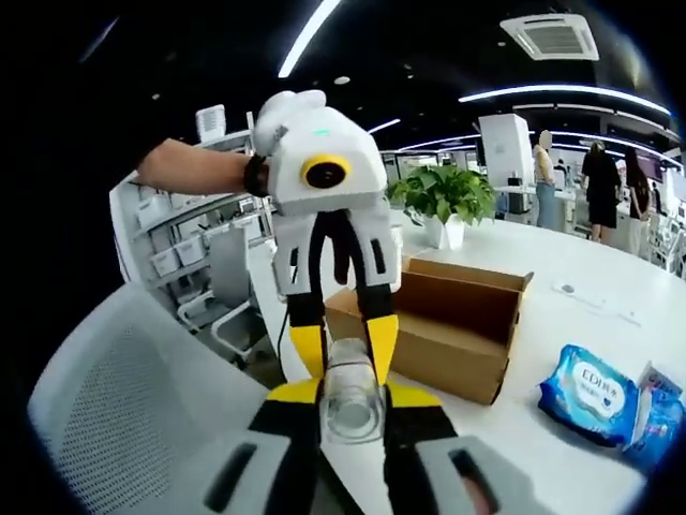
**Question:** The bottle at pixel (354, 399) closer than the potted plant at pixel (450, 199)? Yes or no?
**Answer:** yes

